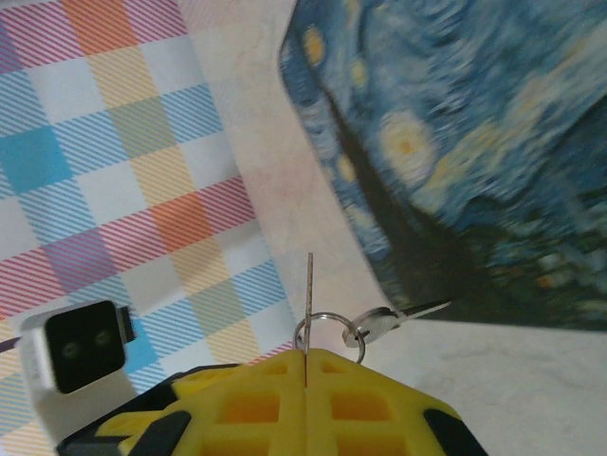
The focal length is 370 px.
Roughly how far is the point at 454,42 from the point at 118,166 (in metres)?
0.646

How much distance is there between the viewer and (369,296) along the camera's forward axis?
14.26 inches

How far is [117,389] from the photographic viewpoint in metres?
0.211

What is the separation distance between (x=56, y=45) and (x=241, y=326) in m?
0.570

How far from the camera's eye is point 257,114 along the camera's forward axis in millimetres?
448

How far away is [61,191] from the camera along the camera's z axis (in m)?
0.601

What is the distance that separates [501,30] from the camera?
74mm

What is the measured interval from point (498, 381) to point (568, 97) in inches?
8.73

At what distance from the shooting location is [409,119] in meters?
0.107

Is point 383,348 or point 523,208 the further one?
point 383,348

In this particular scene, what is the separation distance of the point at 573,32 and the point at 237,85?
455mm

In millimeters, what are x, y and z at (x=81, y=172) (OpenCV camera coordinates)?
(-359, -94, 609)

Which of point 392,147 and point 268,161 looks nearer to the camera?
point 392,147

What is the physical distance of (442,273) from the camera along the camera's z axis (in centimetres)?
12.2

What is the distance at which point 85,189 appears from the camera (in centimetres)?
61.3

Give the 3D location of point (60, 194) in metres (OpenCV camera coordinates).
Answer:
(-0.388, -0.057, 0.600)

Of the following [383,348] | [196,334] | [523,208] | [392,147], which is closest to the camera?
[523,208]

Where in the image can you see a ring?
(327, 331)

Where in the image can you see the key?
(310, 290)
